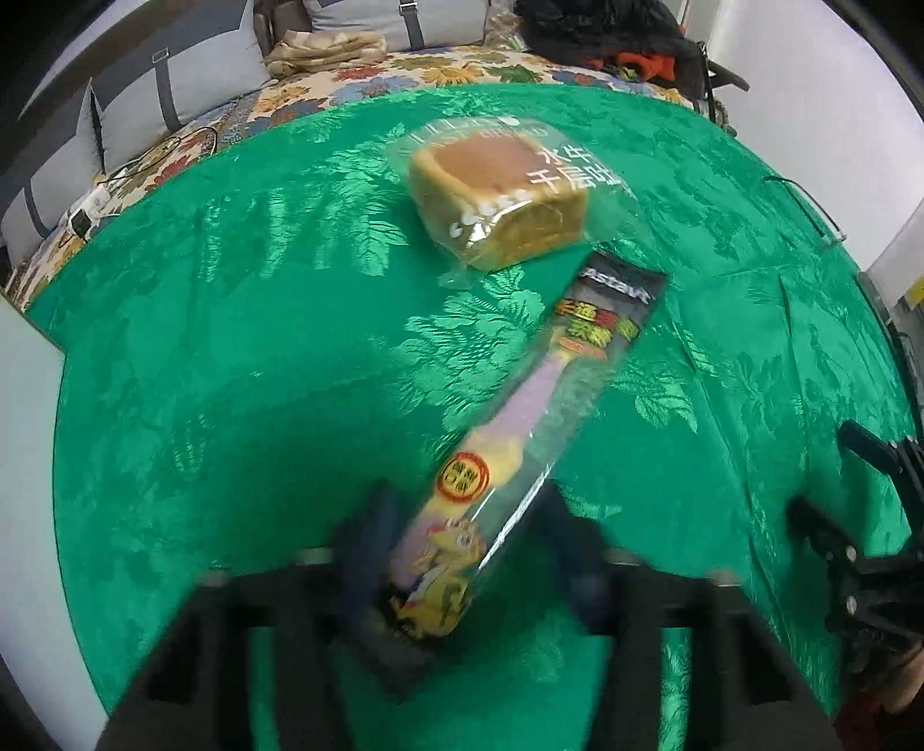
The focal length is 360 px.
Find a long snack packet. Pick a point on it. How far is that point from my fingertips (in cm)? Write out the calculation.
Where the fingertips would meet: at (465, 490), depth ≈ 13.1 cm
Long snack packet: at (489, 480), depth ≈ 11.3 cm
Forward = object depth - fingertip depth = 11.3 - 13.1 = -1.8 cm
Right of the fingertips ≈ 0.8 cm
Down from the fingertips ≈ -0.8 cm
Straight-line distance = √(forward² + right² + down²) = √((-1.8)² + 0.8² + (-0.8)²) = 2.1 cm
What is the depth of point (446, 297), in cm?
16.1
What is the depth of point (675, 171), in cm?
23.3
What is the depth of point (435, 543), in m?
0.10
